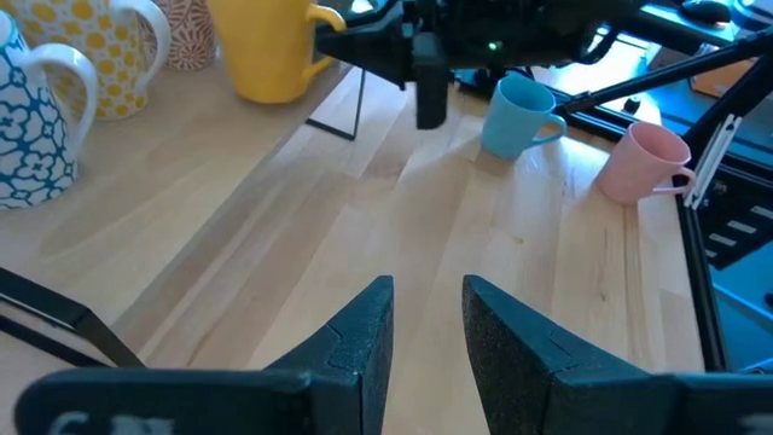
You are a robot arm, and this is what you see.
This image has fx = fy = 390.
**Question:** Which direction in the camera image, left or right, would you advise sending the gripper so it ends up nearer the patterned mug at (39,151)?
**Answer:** left

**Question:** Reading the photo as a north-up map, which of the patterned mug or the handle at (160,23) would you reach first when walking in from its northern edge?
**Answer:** the handle

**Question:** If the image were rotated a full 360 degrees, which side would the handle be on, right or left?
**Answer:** left

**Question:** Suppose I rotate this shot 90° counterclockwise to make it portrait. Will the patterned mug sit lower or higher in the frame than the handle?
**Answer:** lower

